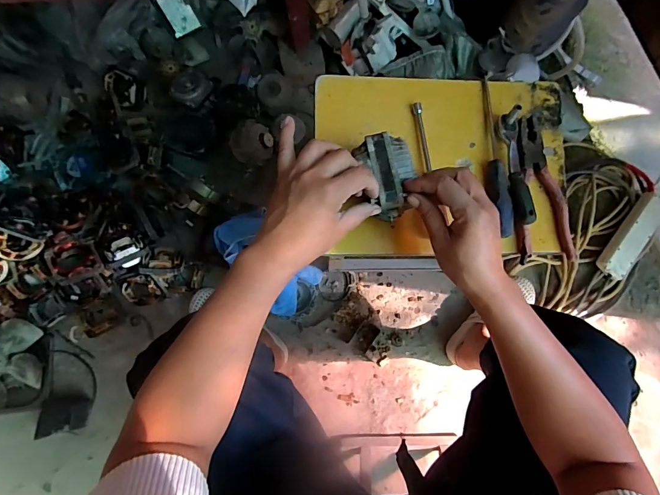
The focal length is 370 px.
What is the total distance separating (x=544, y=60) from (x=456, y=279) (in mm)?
964

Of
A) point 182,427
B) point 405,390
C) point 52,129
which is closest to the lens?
point 182,427

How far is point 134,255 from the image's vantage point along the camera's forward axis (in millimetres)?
821

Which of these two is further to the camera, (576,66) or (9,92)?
(576,66)

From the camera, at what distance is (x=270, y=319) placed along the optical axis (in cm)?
85.3

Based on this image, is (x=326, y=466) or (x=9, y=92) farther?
(x=9, y=92)

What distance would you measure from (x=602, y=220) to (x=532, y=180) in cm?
62.4

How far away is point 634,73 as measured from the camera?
3.328 feet

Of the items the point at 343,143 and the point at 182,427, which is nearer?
the point at 182,427

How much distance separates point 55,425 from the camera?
0.81 meters

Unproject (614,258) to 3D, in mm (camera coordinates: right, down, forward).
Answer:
(696, 28, 854)

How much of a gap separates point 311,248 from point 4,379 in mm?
805

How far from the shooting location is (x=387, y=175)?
0.39 m

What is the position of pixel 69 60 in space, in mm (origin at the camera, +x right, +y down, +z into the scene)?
(-602, -433, 950)

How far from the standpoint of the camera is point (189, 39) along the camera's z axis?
3.165ft

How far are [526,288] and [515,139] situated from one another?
0.47 meters

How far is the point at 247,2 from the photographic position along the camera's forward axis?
331 millimetres

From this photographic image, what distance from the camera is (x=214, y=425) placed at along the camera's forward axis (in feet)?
1.15

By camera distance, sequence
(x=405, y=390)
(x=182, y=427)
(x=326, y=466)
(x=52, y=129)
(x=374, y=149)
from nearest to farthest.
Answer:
(x=182, y=427), (x=374, y=149), (x=326, y=466), (x=405, y=390), (x=52, y=129)

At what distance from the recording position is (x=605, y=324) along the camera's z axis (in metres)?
0.87

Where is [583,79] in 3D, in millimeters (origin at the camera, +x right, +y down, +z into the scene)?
(696, -458, 989)

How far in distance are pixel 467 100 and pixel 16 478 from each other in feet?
3.67

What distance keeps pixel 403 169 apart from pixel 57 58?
38.32 inches
